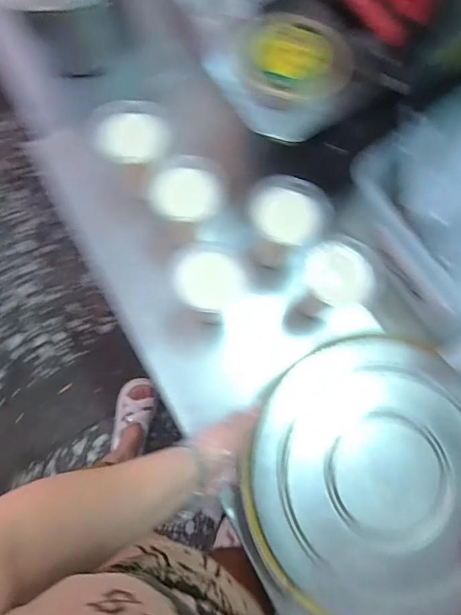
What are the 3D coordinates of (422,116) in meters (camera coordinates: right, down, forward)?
(0.241, -0.239, 0.536)

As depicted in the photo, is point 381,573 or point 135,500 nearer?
point 135,500

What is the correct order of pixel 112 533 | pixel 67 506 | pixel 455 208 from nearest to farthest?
pixel 67 506
pixel 112 533
pixel 455 208

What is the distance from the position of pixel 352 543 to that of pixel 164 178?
511 mm

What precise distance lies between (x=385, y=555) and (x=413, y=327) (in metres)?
0.30

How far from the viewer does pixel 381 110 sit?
1.721ft

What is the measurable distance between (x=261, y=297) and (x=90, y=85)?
1.653ft

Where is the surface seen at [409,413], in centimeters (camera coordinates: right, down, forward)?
(23.6, 14.0, 56.3)

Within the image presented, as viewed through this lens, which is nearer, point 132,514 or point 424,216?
point 132,514

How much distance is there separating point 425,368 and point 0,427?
127.7 centimetres

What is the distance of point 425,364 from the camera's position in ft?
1.90

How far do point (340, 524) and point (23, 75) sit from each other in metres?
0.83

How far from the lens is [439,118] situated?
1.743 feet

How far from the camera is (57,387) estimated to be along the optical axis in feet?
4.49

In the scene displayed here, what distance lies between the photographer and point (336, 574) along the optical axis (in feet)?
1.69

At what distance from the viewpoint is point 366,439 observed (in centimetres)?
56.4

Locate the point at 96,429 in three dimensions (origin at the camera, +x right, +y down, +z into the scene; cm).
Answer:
(-42.2, 38.4, 134.1)

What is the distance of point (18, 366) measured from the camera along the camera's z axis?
1392 mm

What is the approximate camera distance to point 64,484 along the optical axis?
33.2 centimetres

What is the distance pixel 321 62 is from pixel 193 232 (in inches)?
10.56

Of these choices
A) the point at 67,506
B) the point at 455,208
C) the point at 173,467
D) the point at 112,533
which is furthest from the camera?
the point at 455,208

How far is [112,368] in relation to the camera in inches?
53.92

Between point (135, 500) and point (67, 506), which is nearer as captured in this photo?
point (67, 506)
